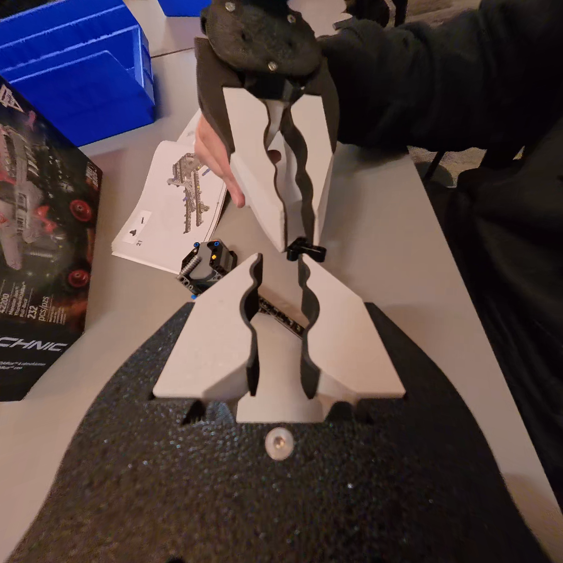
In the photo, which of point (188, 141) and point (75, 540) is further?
point (188, 141)

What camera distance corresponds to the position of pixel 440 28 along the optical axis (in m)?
0.239

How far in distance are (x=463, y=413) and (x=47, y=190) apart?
0.406 m

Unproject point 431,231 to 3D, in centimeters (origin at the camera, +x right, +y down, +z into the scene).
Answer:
(17.0, -5.6, 26.7)

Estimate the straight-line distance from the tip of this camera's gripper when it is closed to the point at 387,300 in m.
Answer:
0.149

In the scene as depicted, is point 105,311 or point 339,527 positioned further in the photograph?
point 105,311

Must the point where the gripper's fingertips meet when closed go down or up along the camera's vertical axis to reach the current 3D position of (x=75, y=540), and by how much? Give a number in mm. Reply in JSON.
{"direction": "down", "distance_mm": 56}

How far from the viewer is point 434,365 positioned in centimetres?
7.1

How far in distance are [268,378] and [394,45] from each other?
1.139 ft

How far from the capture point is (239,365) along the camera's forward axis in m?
0.070

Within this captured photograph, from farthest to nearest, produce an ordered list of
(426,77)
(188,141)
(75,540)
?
(188,141)
(426,77)
(75,540)

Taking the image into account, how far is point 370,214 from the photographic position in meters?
0.286

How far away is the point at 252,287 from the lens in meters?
0.104

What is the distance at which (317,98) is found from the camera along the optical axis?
16.1cm

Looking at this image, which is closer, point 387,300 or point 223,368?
point 223,368

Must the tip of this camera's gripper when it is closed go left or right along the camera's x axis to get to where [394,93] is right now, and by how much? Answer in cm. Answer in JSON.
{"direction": "right", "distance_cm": 11.8}

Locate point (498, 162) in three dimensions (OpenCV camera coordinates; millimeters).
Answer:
(314, -173, 342)

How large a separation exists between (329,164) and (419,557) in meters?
0.171

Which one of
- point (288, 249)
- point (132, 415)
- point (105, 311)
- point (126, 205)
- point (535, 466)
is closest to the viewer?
point (132, 415)

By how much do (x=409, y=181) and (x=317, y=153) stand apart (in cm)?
19.9

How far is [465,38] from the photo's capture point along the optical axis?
23.4cm

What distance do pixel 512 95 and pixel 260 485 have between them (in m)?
0.396

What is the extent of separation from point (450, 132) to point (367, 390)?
0.346m

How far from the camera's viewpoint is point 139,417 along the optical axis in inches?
2.29

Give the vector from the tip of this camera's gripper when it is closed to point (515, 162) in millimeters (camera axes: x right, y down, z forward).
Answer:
(275, -125, 125)

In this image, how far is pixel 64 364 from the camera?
0.877 feet

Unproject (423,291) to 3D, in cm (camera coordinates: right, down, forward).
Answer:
(14.7, 1.0, 24.5)
